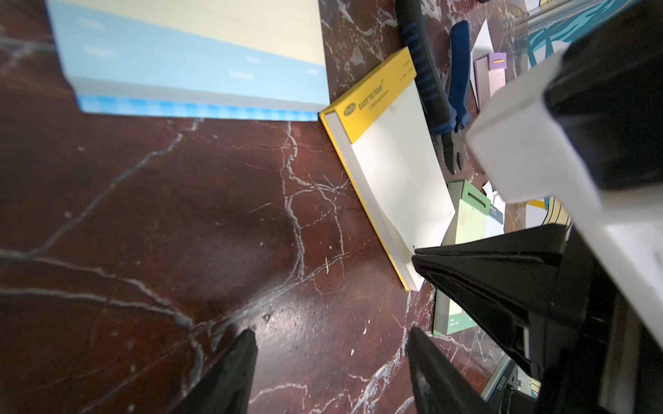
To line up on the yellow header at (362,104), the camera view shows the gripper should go up.
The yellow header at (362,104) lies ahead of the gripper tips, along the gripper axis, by 3 inches.
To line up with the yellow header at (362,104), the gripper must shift right.
